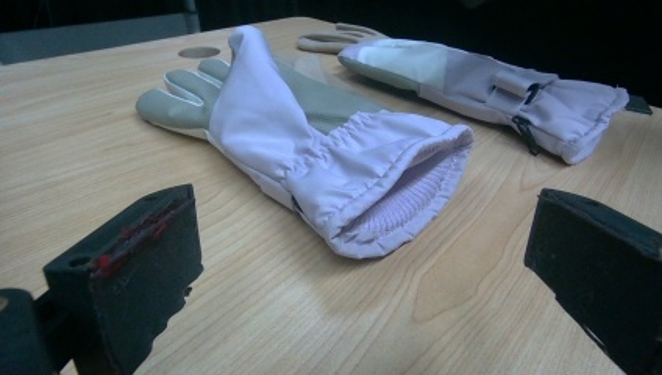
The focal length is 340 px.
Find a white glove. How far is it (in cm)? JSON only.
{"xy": [558, 110], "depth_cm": 23.8}
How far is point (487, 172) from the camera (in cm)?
23.1
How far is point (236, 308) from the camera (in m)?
0.142
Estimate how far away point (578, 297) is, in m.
0.072
